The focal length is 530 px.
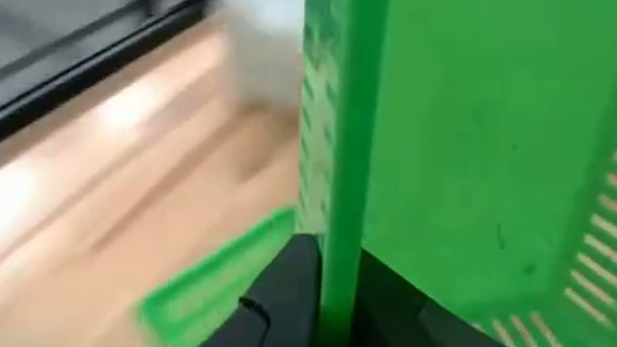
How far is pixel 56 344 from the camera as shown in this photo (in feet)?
0.982

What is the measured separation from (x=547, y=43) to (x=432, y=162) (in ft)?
0.179

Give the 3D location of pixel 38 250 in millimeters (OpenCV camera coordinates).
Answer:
(-183, 52, 345)

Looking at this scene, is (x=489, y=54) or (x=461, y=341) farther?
(x=489, y=54)

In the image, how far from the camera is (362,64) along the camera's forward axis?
0.218ft

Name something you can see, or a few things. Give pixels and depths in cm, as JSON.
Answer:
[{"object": "green basket", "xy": [332, 224], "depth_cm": 7.7}]

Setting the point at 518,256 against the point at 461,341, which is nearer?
the point at 461,341

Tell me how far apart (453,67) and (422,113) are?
0.057ft

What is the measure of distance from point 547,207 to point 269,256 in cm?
16.1

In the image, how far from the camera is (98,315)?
31.6cm

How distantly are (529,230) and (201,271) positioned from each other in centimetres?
16.6

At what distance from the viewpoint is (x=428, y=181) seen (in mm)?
185

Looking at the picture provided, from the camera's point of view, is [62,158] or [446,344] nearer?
[446,344]

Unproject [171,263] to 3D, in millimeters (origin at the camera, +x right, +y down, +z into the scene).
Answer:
(-92, 60, 349)

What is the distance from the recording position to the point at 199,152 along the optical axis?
428mm

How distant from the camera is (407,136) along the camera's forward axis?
0.175m

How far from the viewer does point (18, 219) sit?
1.187 feet

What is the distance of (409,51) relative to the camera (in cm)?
16.4
